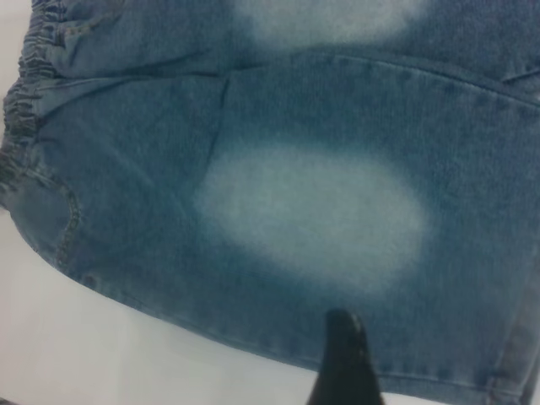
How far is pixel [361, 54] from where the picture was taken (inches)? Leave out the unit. 14.3
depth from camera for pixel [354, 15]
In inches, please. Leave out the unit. 15.1
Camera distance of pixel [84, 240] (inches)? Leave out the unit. 17.6
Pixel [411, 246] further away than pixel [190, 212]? no
